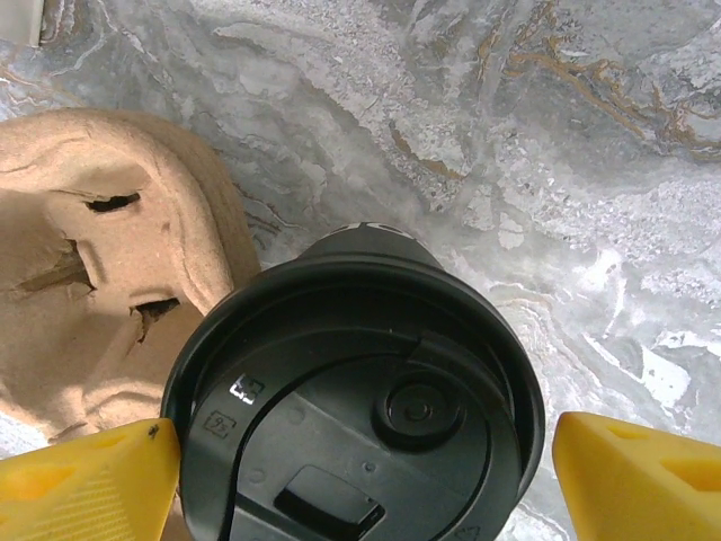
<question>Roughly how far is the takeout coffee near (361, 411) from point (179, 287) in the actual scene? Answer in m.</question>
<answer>Somewhere around 0.125 m.</answer>
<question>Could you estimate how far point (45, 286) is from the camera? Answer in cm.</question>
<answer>About 17.1 cm.</answer>
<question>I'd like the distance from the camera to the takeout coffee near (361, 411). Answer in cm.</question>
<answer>8.5 cm or so.</answer>
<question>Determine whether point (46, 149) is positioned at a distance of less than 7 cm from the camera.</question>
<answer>no</answer>
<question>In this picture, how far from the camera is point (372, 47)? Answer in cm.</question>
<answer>Depth: 17.8 cm.</answer>
